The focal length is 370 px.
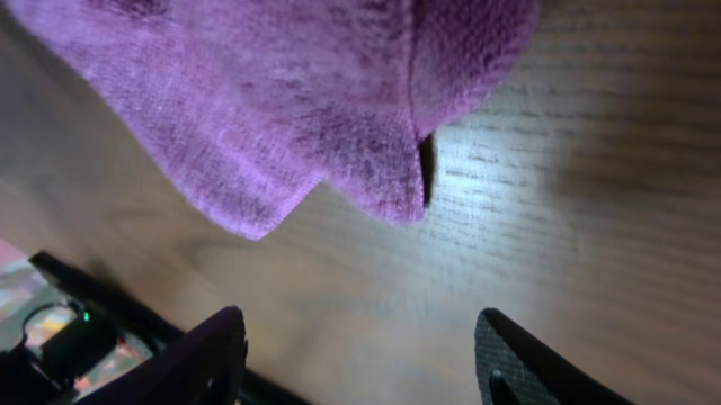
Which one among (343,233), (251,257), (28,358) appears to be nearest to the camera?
(343,233)

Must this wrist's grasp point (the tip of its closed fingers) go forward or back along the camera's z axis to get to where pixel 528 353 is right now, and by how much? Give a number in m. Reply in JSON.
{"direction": "back", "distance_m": 0.026}

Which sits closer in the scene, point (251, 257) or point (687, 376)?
point (687, 376)

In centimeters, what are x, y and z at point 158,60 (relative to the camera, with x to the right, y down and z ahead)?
(-7.8, -5.5, 14.2)

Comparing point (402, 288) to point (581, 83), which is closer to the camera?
point (581, 83)

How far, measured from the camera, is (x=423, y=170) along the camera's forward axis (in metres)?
0.12

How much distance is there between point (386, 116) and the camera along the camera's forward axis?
0.347 ft

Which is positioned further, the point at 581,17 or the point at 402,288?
the point at 402,288

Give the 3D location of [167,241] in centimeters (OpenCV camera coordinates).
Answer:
(-13.5, 2.9, 25.9)

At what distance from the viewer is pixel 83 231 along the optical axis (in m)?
0.35

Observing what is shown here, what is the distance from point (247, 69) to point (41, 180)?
0.33 meters

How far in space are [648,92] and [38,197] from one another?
18.83 inches

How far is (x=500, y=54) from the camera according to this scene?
82 mm

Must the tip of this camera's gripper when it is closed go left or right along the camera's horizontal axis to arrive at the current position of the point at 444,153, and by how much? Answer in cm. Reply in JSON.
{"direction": "right", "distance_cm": 2.6}

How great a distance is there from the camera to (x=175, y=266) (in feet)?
0.92

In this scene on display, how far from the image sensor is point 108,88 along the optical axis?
16.3 cm

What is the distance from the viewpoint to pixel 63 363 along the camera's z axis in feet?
1.37

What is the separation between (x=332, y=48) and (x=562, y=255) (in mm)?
89

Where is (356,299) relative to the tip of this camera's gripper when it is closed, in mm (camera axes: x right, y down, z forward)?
(0, 14, 84)

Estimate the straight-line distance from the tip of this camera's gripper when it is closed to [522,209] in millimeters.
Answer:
59

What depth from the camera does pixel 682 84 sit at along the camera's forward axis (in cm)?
7.2

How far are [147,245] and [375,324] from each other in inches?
8.06

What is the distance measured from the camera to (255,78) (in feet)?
0.39

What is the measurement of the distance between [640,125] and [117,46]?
178mm

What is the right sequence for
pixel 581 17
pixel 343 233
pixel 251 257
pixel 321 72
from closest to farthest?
pixel 581 17 < pixel 321 72 < pixel 343 233 < pixel 251 257

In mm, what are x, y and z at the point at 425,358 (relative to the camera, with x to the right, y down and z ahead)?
(34, 77, 179)
